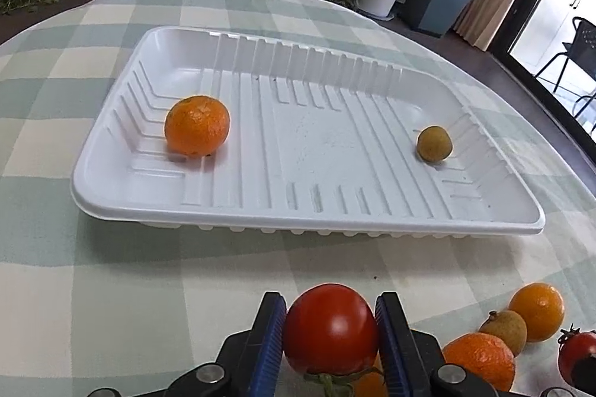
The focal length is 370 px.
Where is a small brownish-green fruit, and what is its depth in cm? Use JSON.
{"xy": [435, 143], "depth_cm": 27.6}
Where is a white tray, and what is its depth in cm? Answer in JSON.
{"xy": [319, 151], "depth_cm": 25.5}
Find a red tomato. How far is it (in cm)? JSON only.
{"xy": [329, 335], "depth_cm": 10.7}
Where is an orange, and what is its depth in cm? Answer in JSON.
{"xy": [198, 121], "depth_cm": 19.4}
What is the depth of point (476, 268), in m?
0.230
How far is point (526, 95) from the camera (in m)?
2.223
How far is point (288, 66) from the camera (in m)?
0.305
